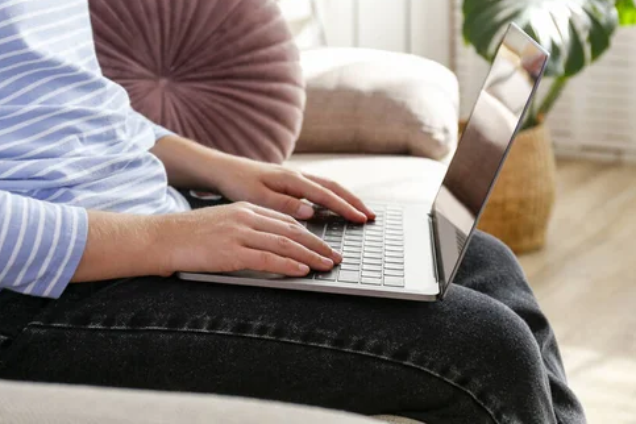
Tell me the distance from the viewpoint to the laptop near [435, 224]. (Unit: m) The laptop near [435, 224] sits 1.6 meters from the camera.
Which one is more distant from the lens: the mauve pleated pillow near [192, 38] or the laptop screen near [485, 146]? Between the mauve pleated pillow near [192, 38] and the laptop screen near [485, 146], the object deeper in the scene is the mauve pleated pillow.
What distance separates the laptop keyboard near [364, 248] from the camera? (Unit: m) The depth of the laptop keyboard near [364, 248] is 1.5 meters.
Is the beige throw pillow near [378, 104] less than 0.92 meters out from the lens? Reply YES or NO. NO
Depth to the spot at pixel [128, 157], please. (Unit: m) Relative to the camera, the spot at pixel [128, 157] sits at a depth of 1.5 meters.
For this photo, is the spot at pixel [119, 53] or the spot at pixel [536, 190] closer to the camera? Between the spot at pixel [119, 53] and the spot at pixel [536, 190], the one that comes first in depth is the spot at pixel [119, 53].
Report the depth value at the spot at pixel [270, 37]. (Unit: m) Judging by eye, the spot at pixel [270, 37] is 2.0 meters from the camera.
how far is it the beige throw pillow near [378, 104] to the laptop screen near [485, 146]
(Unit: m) Going straight from the beige throw pillow near [378, 104] to the laptop screen near [485, 146] covers 0.7 meters.
